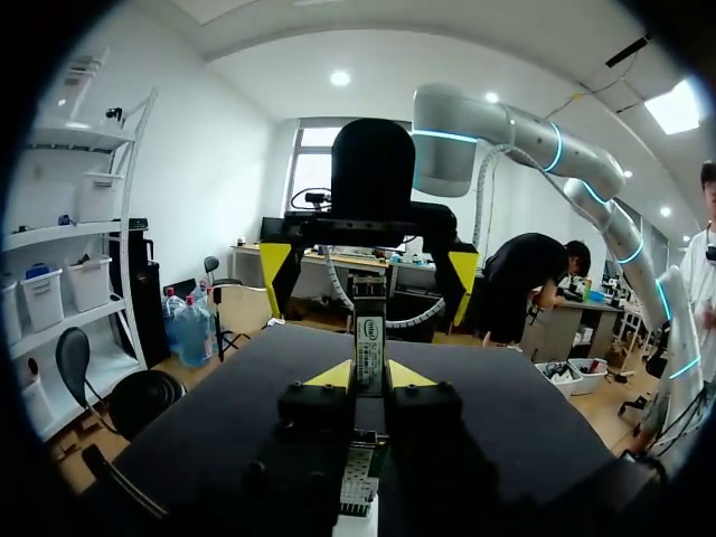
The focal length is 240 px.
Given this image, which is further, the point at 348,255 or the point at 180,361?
the point at 348,255

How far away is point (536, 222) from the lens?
8.645 ft

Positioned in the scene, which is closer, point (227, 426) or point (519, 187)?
point (227, 426)

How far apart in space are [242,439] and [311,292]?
2912 millimetres

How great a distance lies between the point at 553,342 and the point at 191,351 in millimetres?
2757

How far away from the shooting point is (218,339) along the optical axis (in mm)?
1175

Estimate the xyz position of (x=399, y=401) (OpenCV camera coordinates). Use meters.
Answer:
(0.012, 0.051, 0.083)

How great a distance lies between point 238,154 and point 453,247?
2967mm

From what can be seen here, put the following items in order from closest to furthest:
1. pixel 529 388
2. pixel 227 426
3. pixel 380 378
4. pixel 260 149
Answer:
1. pixel 380 378
2. pixel 227 426
3. pixel 529 388
4. pixel 260 149

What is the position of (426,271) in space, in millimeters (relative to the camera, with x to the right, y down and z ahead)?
(689, -28, 2757)

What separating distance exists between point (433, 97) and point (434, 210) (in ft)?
0.60

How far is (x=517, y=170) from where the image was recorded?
2556 mm

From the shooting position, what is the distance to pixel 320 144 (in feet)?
9.68

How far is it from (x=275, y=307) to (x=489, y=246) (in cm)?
317.4

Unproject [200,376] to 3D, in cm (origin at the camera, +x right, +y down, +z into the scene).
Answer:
(-114.9, 70.3, 119.2)

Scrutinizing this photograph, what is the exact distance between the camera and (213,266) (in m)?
1.95

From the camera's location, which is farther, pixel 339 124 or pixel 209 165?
pixel 339 124

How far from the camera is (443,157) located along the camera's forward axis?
268 mm

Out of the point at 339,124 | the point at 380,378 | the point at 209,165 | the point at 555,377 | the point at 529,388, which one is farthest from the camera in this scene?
the point at 339,124

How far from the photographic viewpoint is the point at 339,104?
7.686 ft

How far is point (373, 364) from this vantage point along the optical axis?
0.12 meters

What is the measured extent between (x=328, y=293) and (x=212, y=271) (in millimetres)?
1498

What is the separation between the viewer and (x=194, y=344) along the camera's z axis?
127.2 cm
